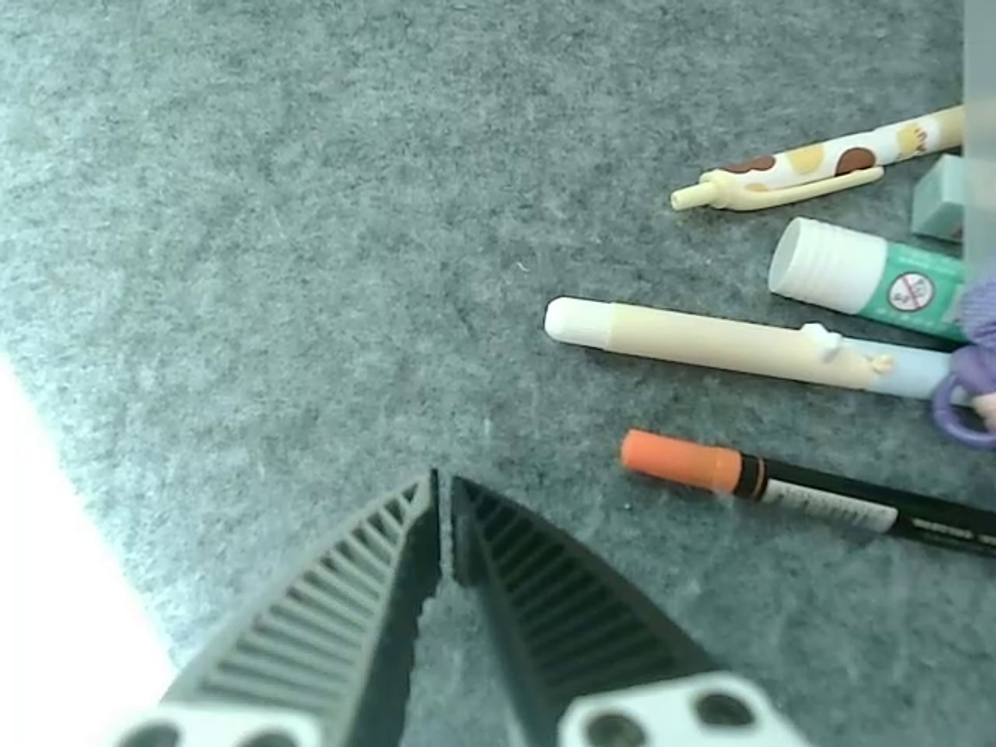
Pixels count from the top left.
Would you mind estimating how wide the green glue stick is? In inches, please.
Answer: ~0.7 inches
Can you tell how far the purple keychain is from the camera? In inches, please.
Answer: ~6.5 inches
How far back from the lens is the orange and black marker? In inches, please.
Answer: ~6.1 inches
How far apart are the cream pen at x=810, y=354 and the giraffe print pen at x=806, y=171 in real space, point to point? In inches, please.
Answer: ~2.2 inches
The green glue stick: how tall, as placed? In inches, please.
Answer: ~0.7 inches
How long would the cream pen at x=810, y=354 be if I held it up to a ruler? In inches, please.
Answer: ~3.8 inches
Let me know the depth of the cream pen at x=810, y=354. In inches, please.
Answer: ~6.7 inches
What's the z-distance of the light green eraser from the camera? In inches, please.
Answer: ~7.3 inches
